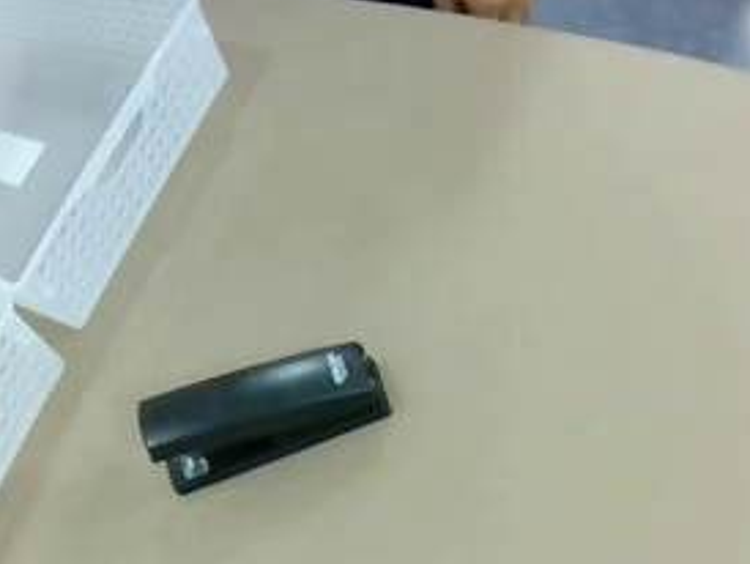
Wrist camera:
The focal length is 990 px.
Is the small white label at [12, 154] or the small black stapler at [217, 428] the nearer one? The small black stapler.
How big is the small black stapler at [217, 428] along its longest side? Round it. 11 cm.
